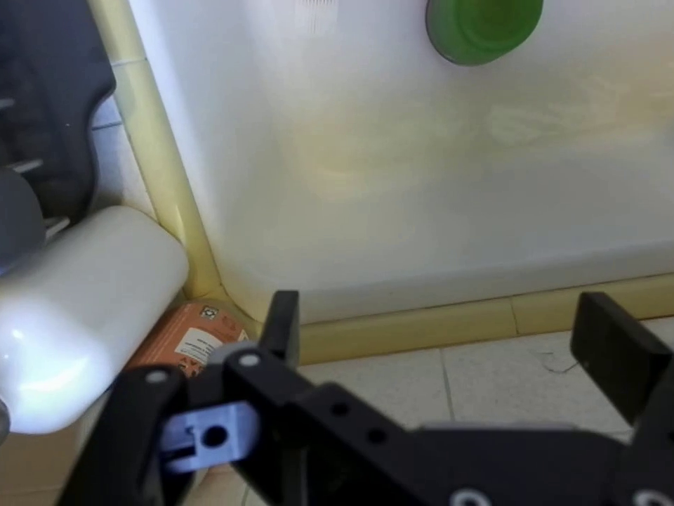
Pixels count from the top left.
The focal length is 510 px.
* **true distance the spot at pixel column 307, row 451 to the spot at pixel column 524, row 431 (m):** 0.040
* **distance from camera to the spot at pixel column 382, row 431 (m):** 0.086
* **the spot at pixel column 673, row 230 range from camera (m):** 0.344
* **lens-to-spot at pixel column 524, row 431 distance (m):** 0.095
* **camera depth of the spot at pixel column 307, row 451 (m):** 0.093
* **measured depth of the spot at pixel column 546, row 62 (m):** 0.437
